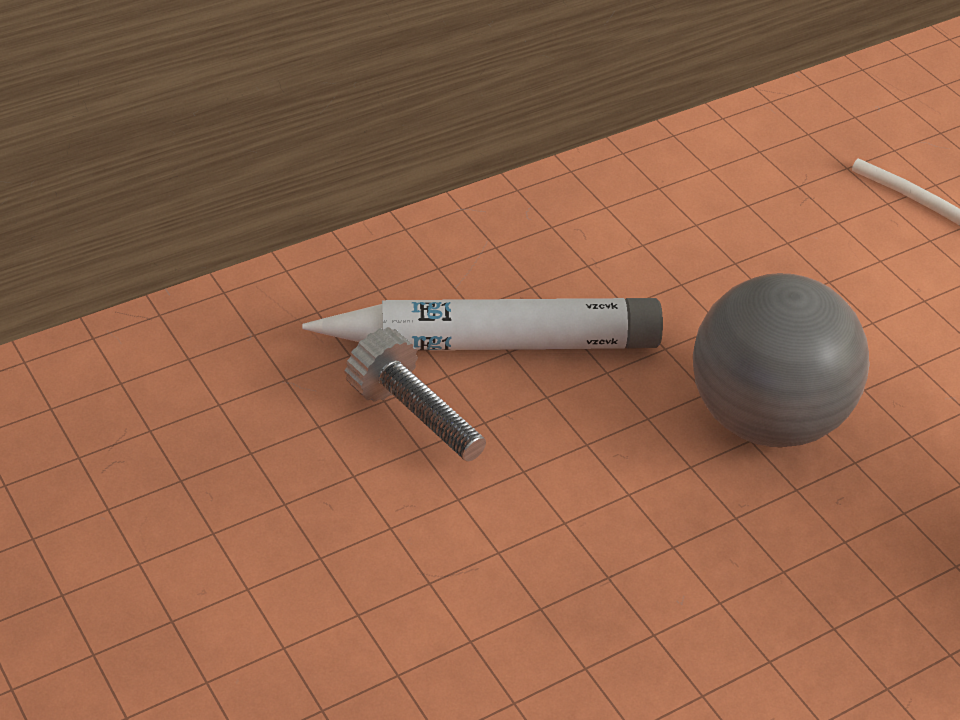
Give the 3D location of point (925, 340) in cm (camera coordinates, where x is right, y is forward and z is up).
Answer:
(15.9, 60.8, 0.7)

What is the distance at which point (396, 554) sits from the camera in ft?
1.74

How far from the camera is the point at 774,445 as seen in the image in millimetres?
551

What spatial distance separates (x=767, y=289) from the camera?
1.775 ft

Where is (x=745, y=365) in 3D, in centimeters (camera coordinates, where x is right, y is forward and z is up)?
(8.3, 53.3, -0.2)

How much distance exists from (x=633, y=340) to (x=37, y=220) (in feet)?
3.63

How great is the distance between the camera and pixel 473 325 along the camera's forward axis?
58.2cm

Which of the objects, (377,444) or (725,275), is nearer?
(377,444)

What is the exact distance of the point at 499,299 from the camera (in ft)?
1.94

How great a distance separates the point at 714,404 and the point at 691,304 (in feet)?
0.25

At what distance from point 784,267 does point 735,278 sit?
2.0 centimetres

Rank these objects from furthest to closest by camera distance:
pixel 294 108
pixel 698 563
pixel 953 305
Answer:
pixel 294 108
pixel 953 305
pixel 698 563

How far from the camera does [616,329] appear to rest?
586 millimetres

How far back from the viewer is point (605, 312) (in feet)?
1.92

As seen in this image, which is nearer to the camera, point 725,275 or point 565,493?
point 565,493

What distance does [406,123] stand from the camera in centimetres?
171.5

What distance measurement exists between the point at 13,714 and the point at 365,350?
0.16 meters
